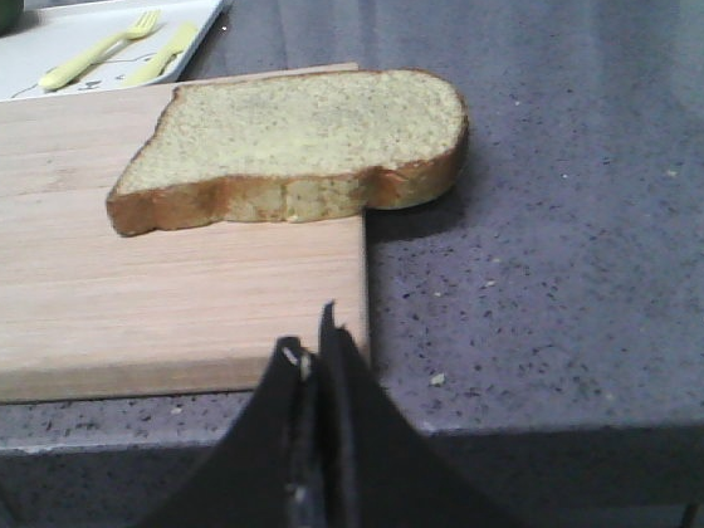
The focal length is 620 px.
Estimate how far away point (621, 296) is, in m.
0.20
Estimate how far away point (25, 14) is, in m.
0.66
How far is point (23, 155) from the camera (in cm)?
32.8
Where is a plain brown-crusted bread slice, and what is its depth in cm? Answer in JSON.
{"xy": [297, 151], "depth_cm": 25.2}
